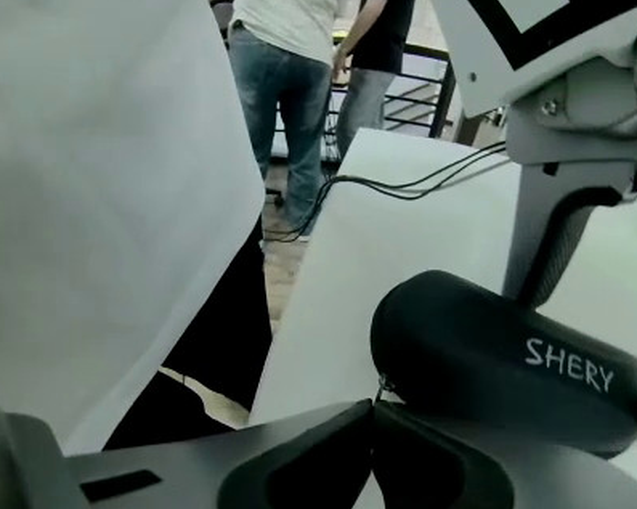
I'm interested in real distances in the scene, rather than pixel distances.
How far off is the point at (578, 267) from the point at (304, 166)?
117.6 centimeters.
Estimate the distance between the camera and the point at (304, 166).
119.9 centimeters.
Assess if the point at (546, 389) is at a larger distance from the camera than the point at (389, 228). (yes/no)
No.
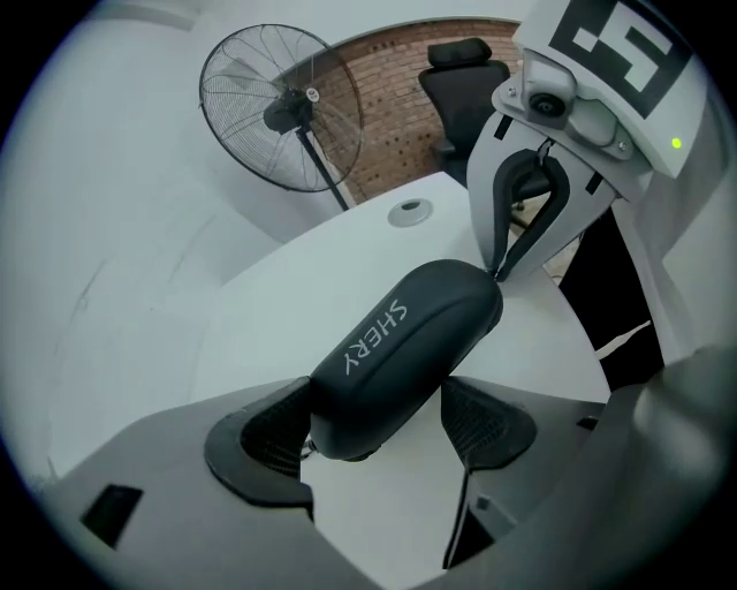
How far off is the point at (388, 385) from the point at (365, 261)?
15.7 centimeters.
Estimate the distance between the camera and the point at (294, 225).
82.1 centimeters.
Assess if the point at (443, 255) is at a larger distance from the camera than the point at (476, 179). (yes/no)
Yes.
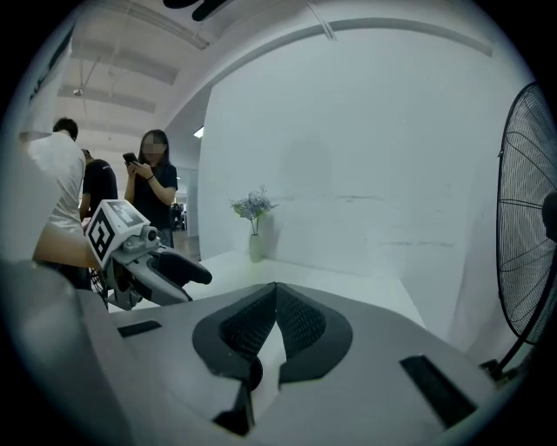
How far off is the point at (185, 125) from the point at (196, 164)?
162.2 centimeters.
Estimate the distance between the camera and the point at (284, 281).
41.3 centimeters.
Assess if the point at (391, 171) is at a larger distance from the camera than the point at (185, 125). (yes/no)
No.
